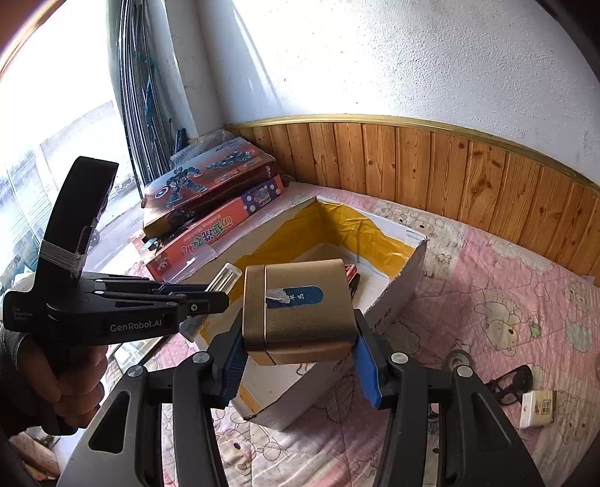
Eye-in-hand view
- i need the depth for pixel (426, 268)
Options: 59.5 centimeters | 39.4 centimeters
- 39.4 centimeters
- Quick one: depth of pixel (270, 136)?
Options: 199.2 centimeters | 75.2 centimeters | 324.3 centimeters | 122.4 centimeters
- 75.2 centimeters
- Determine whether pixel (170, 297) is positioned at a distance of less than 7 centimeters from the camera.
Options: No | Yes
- No
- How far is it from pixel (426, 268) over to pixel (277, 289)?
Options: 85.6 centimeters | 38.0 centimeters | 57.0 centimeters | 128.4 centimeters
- 38.0 centimeters
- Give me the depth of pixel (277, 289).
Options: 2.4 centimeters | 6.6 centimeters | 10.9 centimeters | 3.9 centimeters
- 10.9 centimeters
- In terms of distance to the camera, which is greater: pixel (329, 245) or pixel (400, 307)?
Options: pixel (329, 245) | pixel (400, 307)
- pixel (329, 245)
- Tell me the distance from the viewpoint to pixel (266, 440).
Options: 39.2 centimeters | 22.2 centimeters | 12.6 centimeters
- 22.2 centimeters
